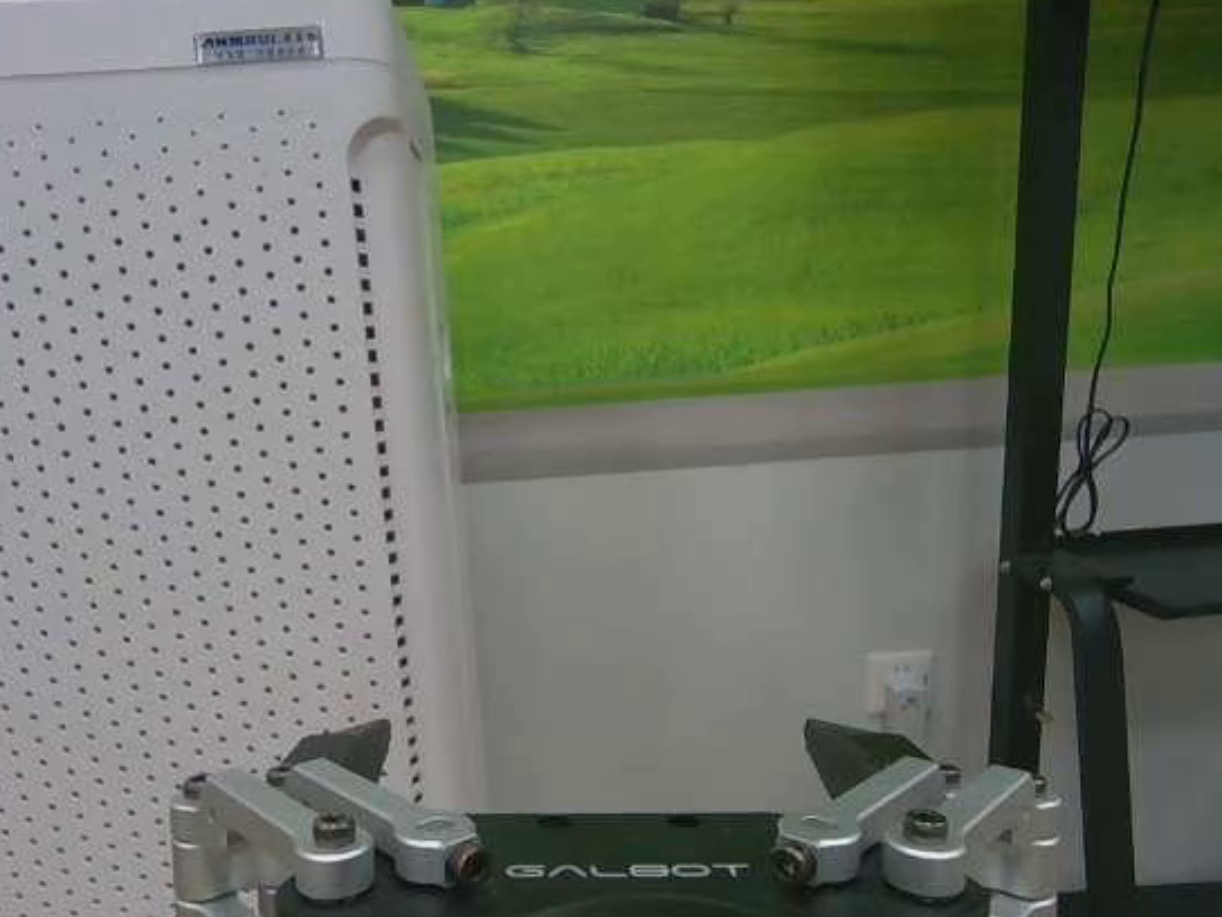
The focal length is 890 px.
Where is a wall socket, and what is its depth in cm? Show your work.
Location: (897, 677)
Edge pixels: (868, 697), (933, 697)
Size in pixels = 933 - 868 = 65 px
True size ≈ 7.8 cm
Depth = focal length · true size / size in pixels = 890 · 7.8 / 65 = 106.8 cm
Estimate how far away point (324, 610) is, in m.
0.55
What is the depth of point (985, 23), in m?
0.96
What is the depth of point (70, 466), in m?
0.53
